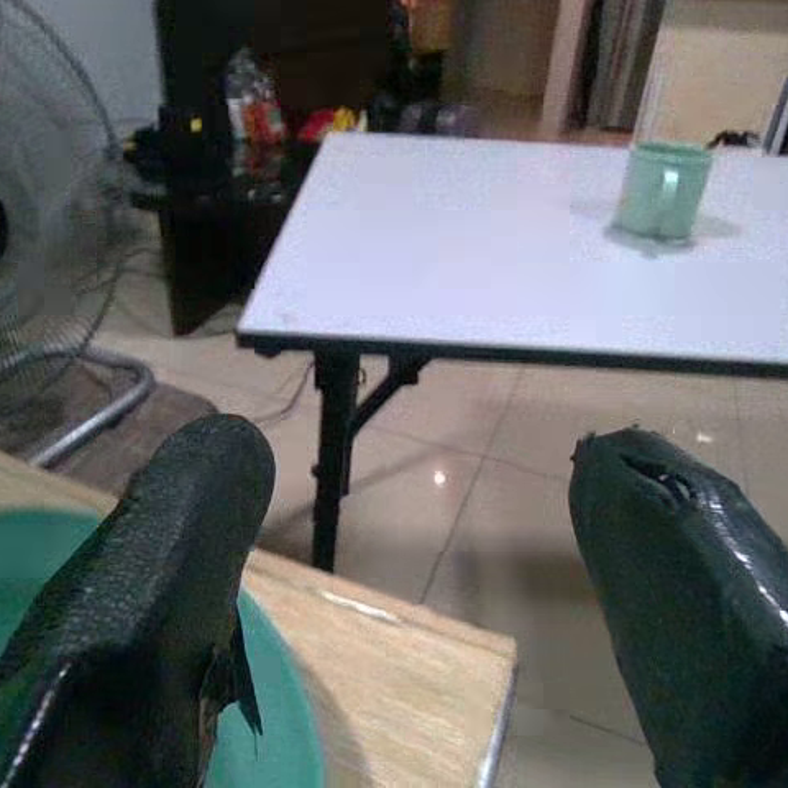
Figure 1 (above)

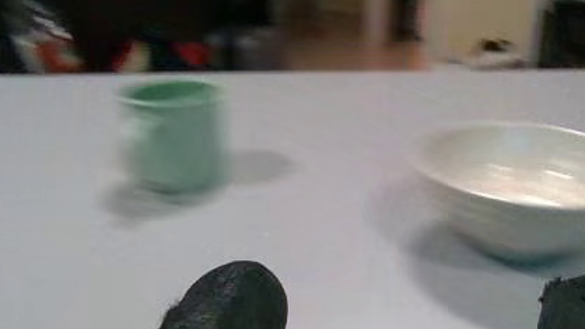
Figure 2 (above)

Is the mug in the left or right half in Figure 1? right
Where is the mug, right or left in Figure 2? left
